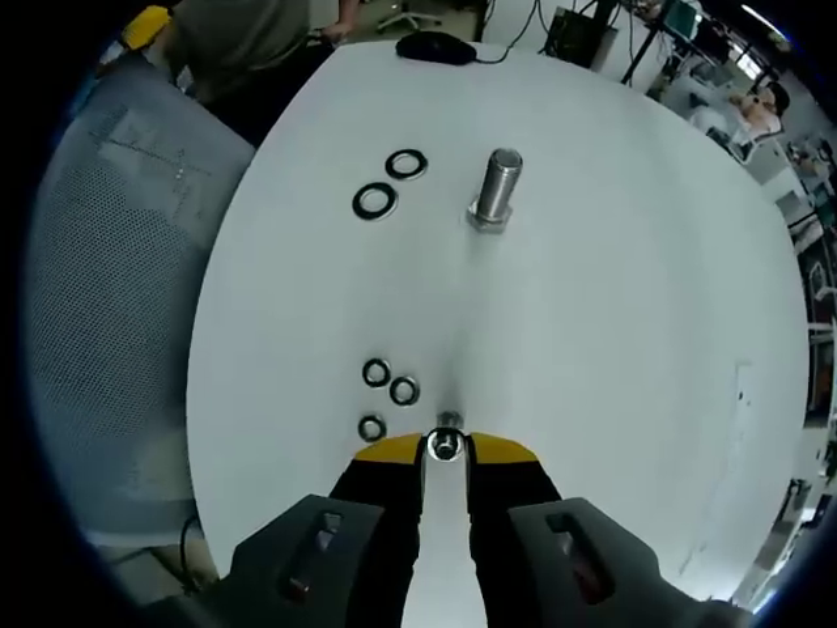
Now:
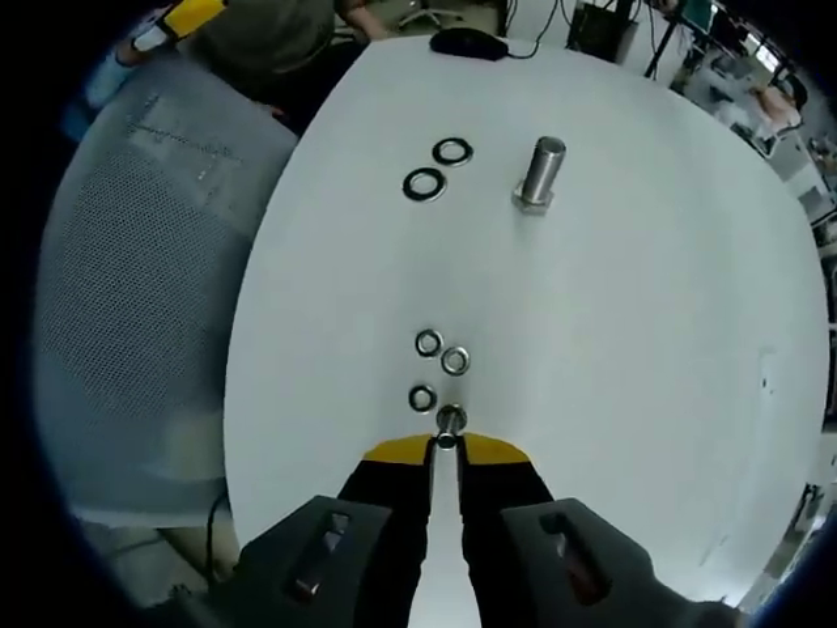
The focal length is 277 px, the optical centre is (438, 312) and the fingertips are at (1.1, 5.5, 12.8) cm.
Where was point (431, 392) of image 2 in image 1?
[380, 422]
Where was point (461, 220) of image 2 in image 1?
[411, 239]
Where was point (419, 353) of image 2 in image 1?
[367, 383]
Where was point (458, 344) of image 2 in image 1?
[407, 373]
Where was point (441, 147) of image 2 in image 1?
[394, 159]
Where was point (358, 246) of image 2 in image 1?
[307, 267]
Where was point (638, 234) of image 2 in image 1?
[606, 249]
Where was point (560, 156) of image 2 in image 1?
[516, 170]
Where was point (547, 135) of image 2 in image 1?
[503, 147]
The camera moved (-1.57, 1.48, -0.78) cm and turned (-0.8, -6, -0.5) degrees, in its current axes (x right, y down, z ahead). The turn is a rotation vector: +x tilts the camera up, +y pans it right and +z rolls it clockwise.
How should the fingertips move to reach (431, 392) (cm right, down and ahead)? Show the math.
Same point in image 1: (380, 422)
Lens distortion: too large to triangulate
Depth: about 18.0 cm
Right of the camera = (x - centre x) * depth / focal length = (431 - 438) * 18.0 / 277 = -0.5 cm
Down from the camera = (y - centre y) * depth / focal length = (392 - 312) * 18.0 / 277 = 5.2 cm
Offset = (right, down, depth) - fingertips = (-0.5, 5.2, 18.0) - (1.1, 5.5, 12.8) = (-1.6, -0.3, 5.2) cm
Between the fingers? no
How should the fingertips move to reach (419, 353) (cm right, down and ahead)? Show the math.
Same point in image 1: (367, 383)
Lens distortion: too large to triangulate
Depth: about 18.5 cm
Right of the camera = (x - centre x) * depth / focal length = (419 - 438) * 18.5 / 277 = -1.3 cm
Down from the camera = (y - centre y) * depth / focal length = (353 - 312) * 18.5 / 277 = 2.7 cm
Offset = (right, down, depth) - fingertips = (-1.3, 2.7, 18.5) - (1.1, 5.5, 12.8) = (-2.4, -2.8, 5.7) cm
Between the fingers? no
